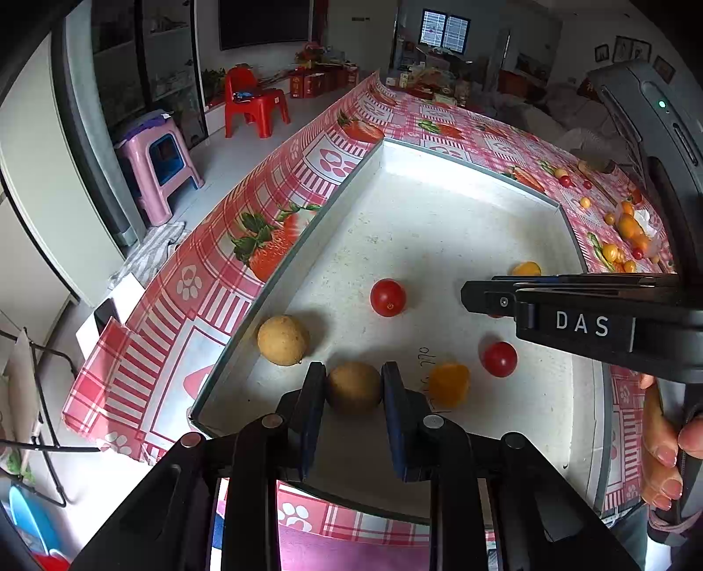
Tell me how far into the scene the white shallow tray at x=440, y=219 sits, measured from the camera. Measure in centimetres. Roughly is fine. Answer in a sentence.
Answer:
In this image, the depth of the white shallow tray at x=440, y=219 is roughly 22 cm.
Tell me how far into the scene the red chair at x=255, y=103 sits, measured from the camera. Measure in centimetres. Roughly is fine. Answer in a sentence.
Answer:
In this image, the depth of the red chair at x=255, y=103 is roughly 135 cm.
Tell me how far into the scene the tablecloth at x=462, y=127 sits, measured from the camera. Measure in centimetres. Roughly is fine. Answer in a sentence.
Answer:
In this image, the depth of the tablecloth at x=462, y=127 is roughly 42 cm.
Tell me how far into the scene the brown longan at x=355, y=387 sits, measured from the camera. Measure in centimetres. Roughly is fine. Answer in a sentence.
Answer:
In this image, the depth of the brown longan at x=355, y=387 is roughly 11 cm.
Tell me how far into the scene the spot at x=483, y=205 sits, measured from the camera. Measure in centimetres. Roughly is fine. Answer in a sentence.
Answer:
In this image, the depth of the spot at x=483, y=205 is roughly 24 cm.
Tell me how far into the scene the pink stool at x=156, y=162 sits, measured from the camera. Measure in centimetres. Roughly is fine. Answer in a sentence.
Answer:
In this image, the depth of the pink stool at x=156, y=162 is roughly 87 cm.
